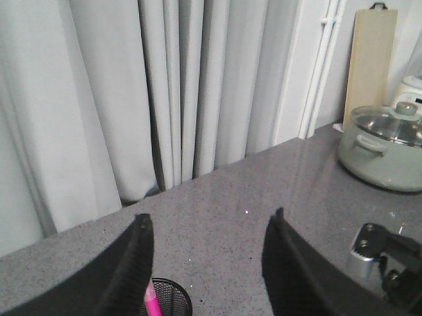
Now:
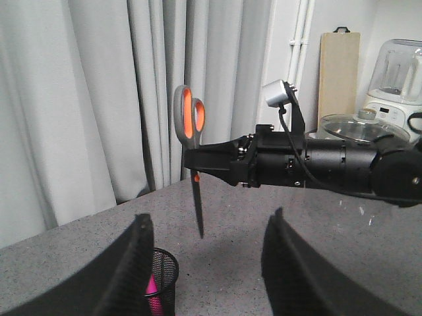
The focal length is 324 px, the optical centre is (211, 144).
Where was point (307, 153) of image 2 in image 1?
moved
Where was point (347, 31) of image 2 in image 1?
[385, 8]
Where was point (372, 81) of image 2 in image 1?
[408, 67]
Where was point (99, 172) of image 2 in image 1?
[102, 174]
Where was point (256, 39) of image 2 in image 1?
[284, 19]
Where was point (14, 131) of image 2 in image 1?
[1, 131]
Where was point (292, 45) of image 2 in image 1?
[324, 24]
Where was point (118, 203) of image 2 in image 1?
[123, 206]
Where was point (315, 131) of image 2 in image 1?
[340, 122]
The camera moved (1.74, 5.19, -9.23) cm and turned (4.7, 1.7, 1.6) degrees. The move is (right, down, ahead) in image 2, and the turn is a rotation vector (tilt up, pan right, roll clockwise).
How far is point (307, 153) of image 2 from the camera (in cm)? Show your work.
Match in image 1: it moved, so can't triangulate
Estimated depth ~ 33.9 cm
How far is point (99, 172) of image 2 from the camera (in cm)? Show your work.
Match in image 1: (102, 174)
Lens distortion: small
Corrected for the turn = (102, 174) rotated by (-4.7, -1.7, -1.6) degrees = (91, 205)
Disparity in y = 205 - 172 = 33 px
Pixels from centre = 205 - 144 = 61 px
Depth = (focal length * move down - pixels from centre * move ahead) / disparity = (324 * 5.19 - 61 * (-9.23)) / 33 = (1681.56 - (-563.03)) / 33 = 2244.59 / 33 = 68.0 cm
